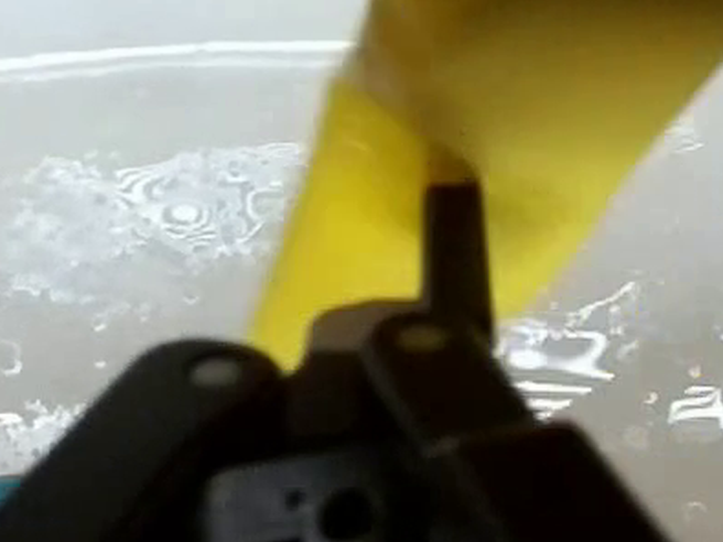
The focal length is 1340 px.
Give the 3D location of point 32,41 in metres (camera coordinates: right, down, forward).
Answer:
(-0.075, -0.052, 0.304)

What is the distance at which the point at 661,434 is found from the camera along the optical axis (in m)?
0.37

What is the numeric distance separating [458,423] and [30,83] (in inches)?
8.79

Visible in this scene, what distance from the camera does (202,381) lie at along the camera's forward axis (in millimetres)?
117

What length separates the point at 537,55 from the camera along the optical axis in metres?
0.14

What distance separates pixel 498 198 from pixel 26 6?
0.560ft

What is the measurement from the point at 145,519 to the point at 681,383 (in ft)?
0.91

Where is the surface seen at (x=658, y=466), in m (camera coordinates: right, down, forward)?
(0.081, 0.053, 0.371)

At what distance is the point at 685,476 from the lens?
37.3cm

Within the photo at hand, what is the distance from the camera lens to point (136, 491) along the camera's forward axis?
105 mm

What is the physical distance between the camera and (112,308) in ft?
1.11

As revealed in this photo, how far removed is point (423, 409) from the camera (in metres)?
0.11

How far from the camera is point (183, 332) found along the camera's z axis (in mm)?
342

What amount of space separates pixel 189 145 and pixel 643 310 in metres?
0.12

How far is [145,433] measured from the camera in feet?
0.37

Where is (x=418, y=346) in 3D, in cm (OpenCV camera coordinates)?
(0.5, 0.7, 12.5)
